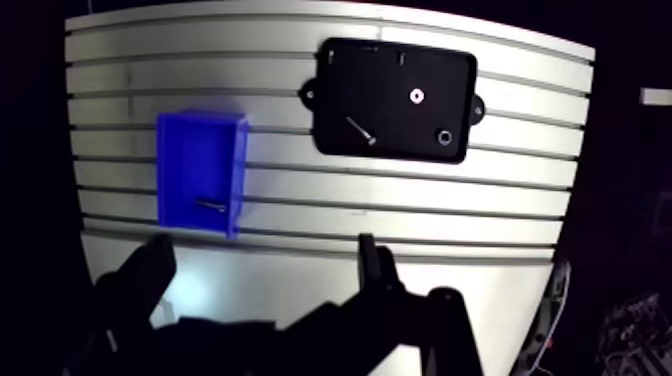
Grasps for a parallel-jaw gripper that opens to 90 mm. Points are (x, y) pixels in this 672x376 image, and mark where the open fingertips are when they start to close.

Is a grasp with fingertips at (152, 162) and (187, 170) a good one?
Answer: Yes

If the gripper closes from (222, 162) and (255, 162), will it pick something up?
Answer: Yes

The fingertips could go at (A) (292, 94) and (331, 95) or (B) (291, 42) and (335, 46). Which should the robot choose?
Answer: A

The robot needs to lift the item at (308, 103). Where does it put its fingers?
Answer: [[398, 56], [399, 35]]

